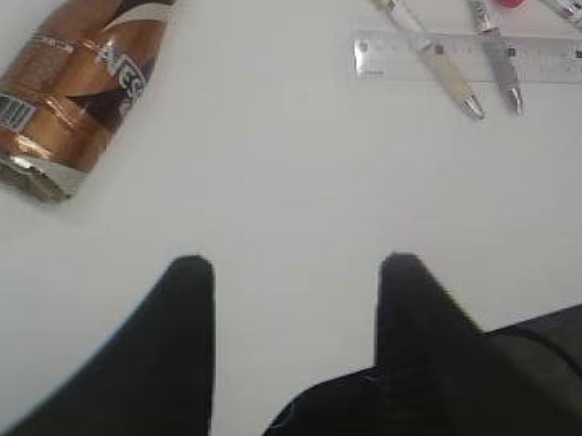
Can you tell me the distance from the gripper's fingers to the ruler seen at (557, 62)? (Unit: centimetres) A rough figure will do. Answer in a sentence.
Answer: The Euclidean distance from the gripper fingertips to the ruler seen at (557, 62) is 42 cm.
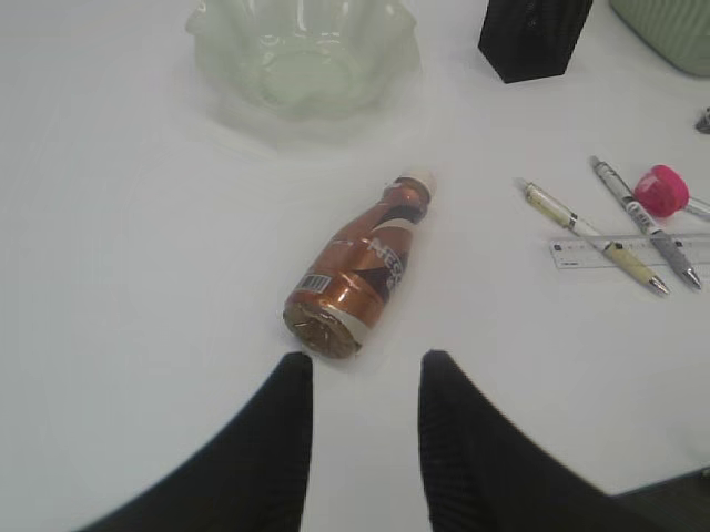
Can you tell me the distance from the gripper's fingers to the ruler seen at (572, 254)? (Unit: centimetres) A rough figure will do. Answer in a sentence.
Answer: The Euclidean distance from the gripper fingertips to the ruler seen at (572, 254) is 36 cm.
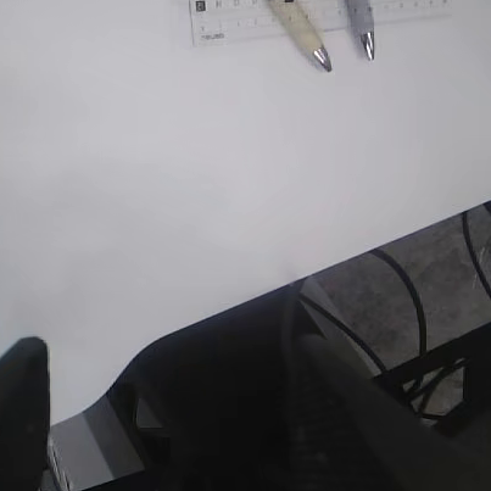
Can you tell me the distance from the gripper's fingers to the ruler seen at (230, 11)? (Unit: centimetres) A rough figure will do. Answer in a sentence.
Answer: The Euclidean distance from the gripper fingertips to the ruler seen at (230, 11) is 25 cm.
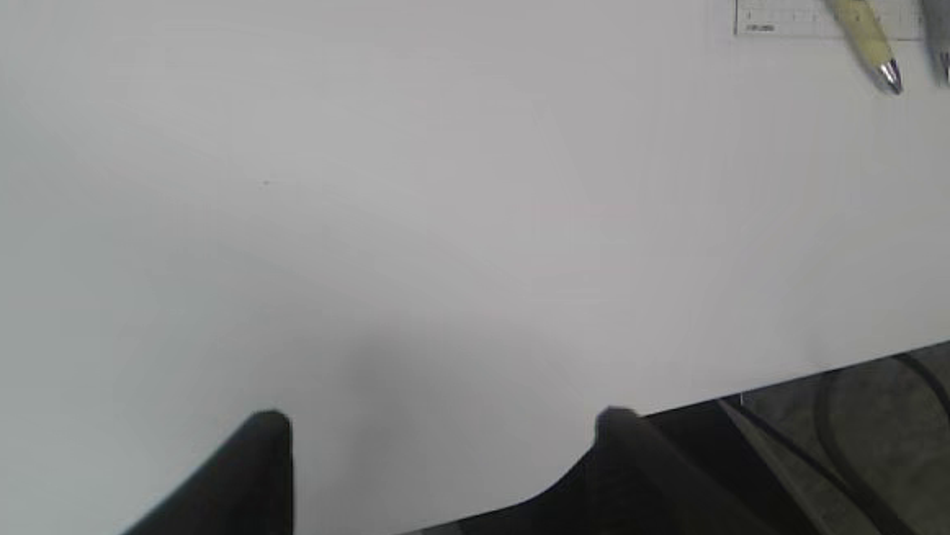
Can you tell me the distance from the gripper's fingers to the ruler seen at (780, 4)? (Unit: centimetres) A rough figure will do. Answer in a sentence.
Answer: The Euclidean distance from the gripper fingertips to the ruler seen at (780, 4) is 31 cm.
